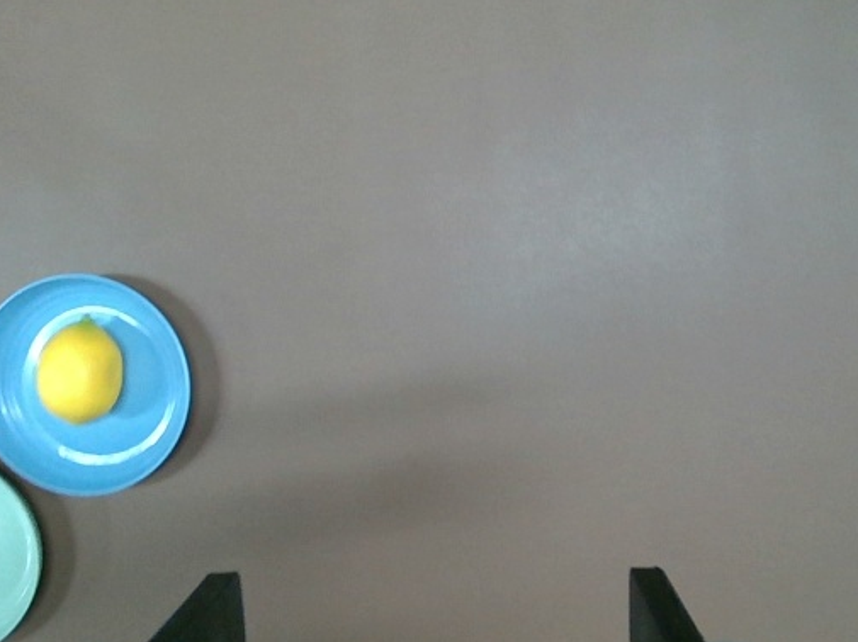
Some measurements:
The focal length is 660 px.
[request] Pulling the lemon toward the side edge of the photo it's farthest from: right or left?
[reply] right
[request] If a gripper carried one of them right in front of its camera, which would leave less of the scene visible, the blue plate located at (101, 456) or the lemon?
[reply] the blue plate
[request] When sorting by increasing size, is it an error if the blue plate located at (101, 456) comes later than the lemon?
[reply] no
